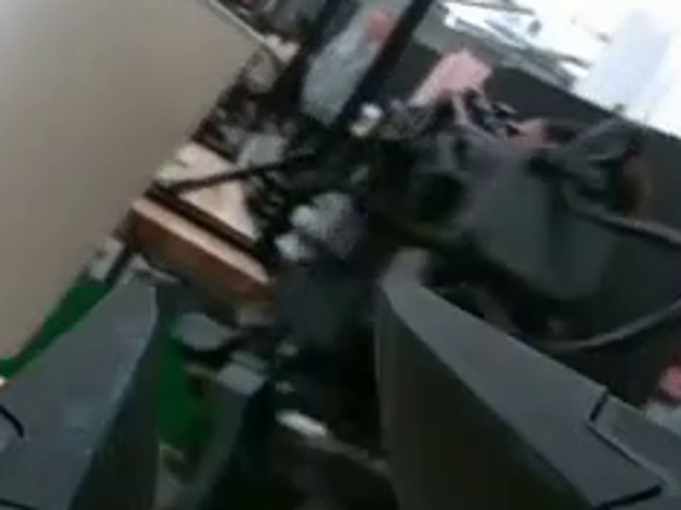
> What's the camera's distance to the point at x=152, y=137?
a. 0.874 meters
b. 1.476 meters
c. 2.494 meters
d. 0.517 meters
d. 0.517 meters
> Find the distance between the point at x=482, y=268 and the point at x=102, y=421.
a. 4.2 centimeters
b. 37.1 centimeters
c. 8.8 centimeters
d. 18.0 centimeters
b. 37.1 centimeters
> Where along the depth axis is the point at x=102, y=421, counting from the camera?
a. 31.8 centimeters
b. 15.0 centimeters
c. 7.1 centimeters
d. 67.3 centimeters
c. 7.1 centimeters
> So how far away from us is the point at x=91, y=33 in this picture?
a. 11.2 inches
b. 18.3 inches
b. 18.3 inches
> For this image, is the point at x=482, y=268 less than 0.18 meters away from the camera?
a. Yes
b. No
b. No
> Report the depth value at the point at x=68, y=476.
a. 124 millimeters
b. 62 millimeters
b. 62 millimeters
